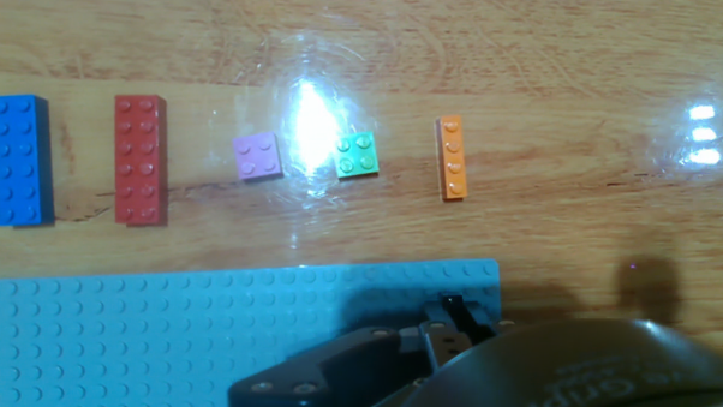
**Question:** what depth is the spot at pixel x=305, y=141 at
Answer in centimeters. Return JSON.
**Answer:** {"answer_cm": 21.6}

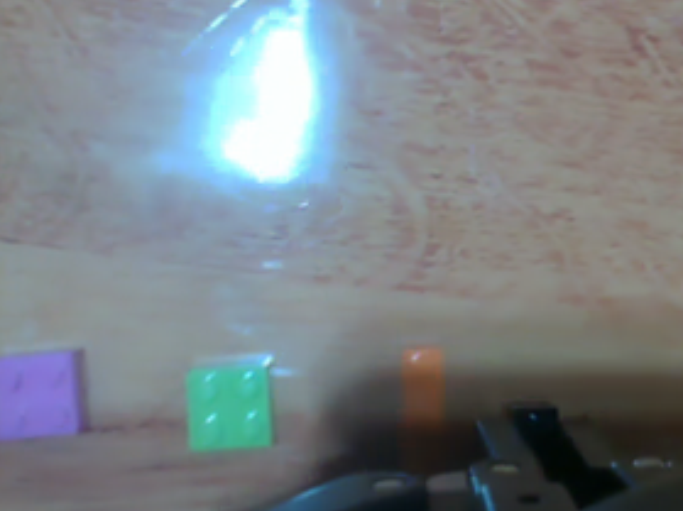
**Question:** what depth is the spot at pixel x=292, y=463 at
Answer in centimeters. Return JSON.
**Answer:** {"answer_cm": 22.9}

